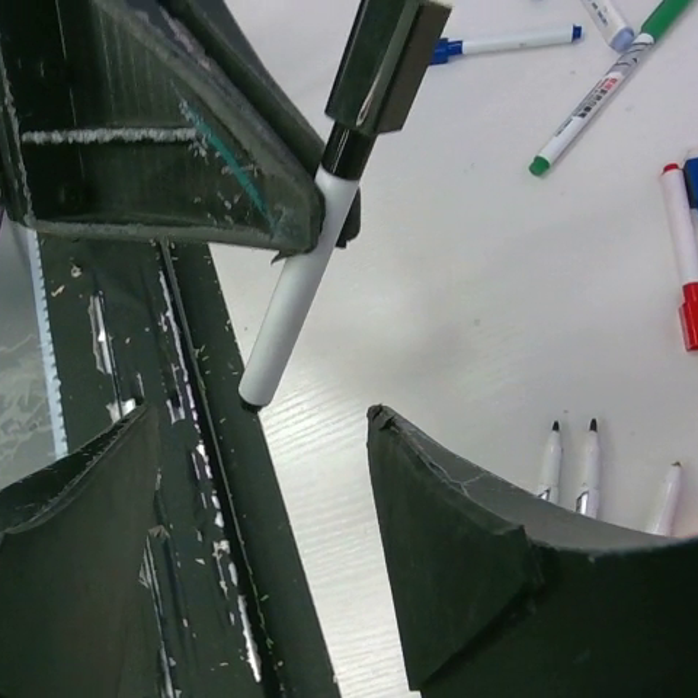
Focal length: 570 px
Query: Exercise: find the lateral displacement from the fingertips to the blue-ended pen at <564, 35>.
(a) 18.8 centimeters right
(b) 18.8 centimeters left
Result: (a)
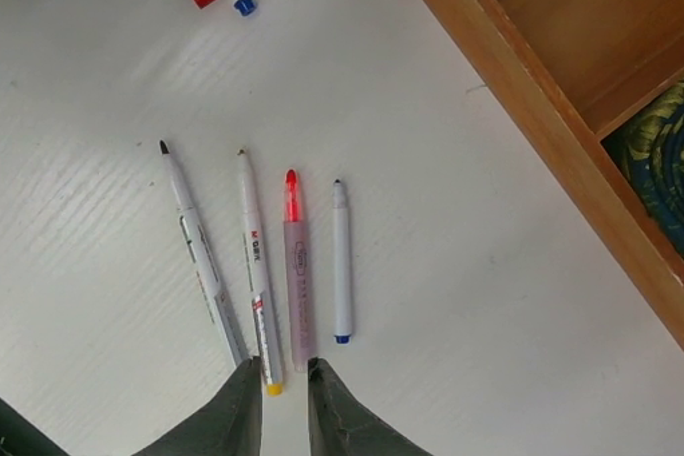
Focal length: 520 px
Query: Exercise: find the lateral displacement from the fingertips to the pen at <253, 233>. Report lengths in centimetres.
Result: 1.6 centimeters left
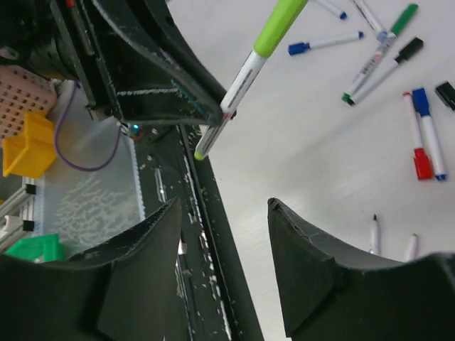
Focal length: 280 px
Query: Exercise: find the lateral displacement from the fingertips to the black cap at <446, 91>.
(a) 23.7 centimeters left
(b) 23.7 centimeters right
Result: (b)
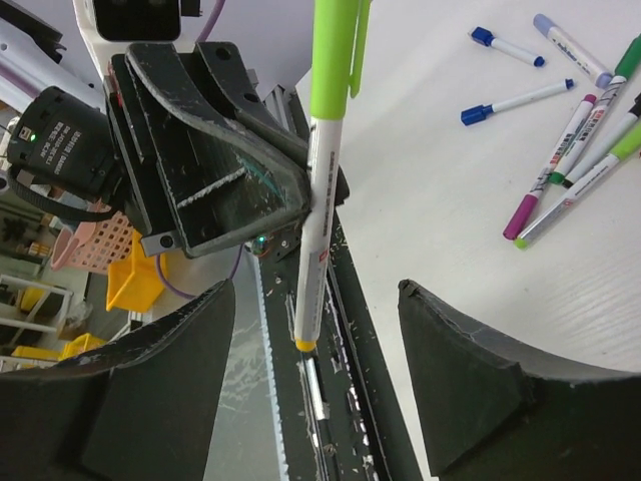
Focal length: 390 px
Query: Exercise: find the lateral displacement from the fingertips to the pen at <339, 19>. Report lengths in centimetres.
Result: 0.7 centimeters right
